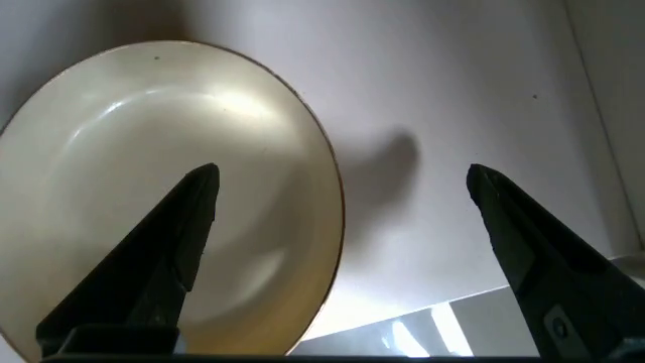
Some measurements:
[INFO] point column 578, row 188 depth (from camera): 164 millimetres
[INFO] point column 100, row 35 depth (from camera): 165 millimetres
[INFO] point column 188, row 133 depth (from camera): 160 millimetres
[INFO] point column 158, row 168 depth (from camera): 161 millimetres
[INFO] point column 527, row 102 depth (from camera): 164 millimetres
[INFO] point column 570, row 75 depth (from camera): 165 millimetres
